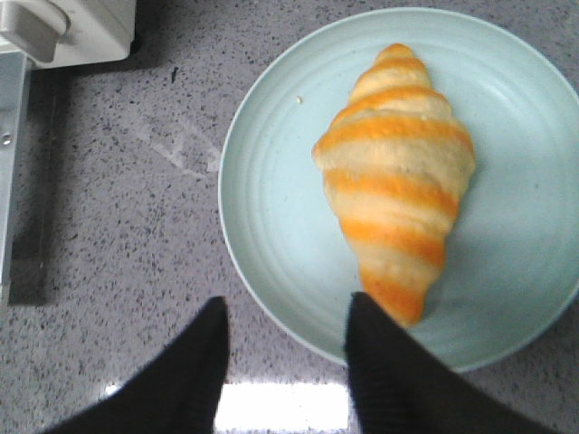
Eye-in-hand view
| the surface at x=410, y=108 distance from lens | 22 cm |
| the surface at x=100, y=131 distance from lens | 31 cm |
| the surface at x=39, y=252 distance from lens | 29 cm |
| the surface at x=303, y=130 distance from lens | 28 cm |
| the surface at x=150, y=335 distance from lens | 27 cm |
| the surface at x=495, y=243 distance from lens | 24 cm |
